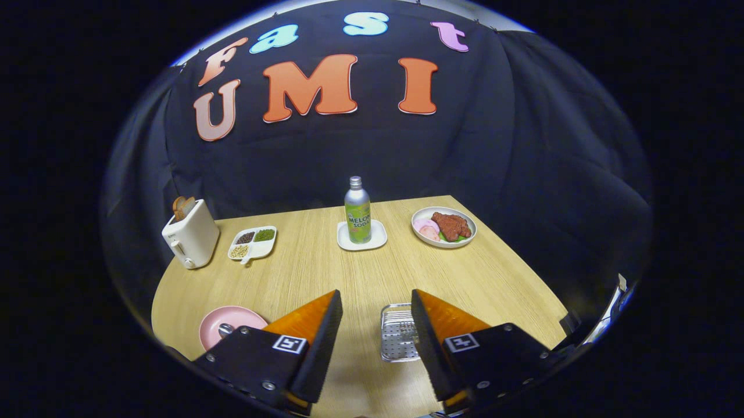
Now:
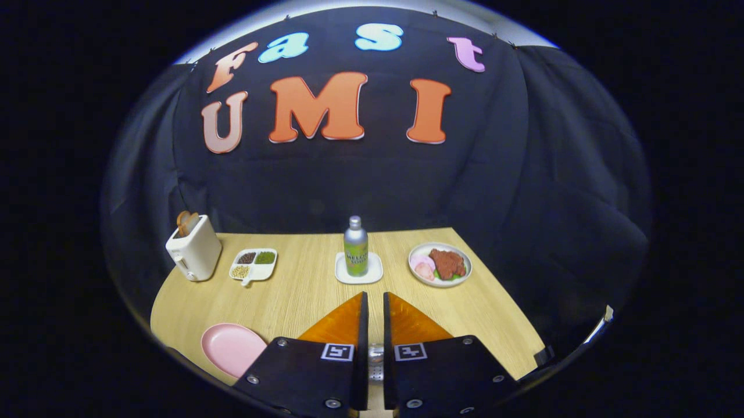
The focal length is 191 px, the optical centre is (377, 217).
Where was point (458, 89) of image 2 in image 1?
[445, 67]
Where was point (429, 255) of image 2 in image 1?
[431, 218]
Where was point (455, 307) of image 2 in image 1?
[466, 269]
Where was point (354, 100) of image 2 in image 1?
[346, 78]
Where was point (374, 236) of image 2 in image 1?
[374, 206]
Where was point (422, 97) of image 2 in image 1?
[411, 73]
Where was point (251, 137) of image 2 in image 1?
[245, 120]
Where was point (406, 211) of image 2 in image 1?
[403, 182]
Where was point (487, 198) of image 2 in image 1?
[482, 166]
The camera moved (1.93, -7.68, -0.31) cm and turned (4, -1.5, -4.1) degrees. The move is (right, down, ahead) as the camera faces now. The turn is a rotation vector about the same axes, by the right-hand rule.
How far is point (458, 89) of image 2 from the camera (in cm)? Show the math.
In image 1: (445, 67)
Lens distortion: too large to triangulate
Depth by eye ≈ 51.1 cm
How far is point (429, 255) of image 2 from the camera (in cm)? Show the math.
In image 1: (431, 218)
Lens distortion: too large to triangulate
Depth by eye ≈ 58.3 cm
